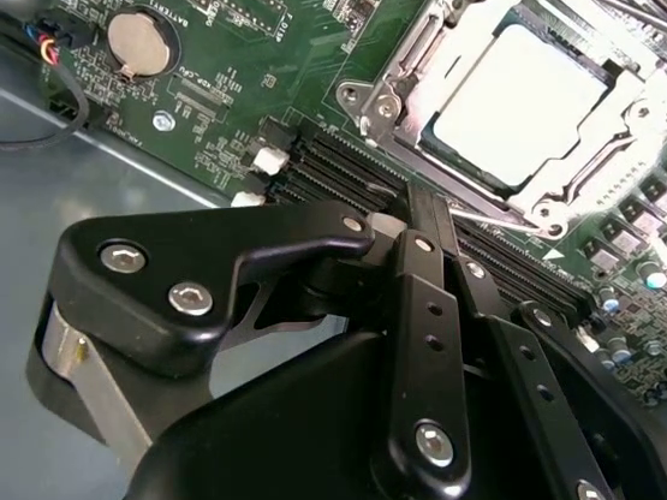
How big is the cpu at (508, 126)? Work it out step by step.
Physical size ≈ 4.4 cm
Edges: (478, 167), (564, 53)
Size in the image = √((564 − 478)² + (167 − 53)²) = 143 px
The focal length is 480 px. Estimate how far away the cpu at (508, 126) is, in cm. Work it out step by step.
Distance = focal length × physical size ÷ size in the image = 480 × 4.4 ÷ 143 = 14.8 cm
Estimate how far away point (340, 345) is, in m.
0.083
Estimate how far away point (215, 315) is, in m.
0.072
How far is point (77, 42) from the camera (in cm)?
15.1
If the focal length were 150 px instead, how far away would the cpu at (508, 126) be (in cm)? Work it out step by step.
Distance = focal length × physical size ÷ size in the image = 150 × 4.4 ÷ 143 = 4.6 cm
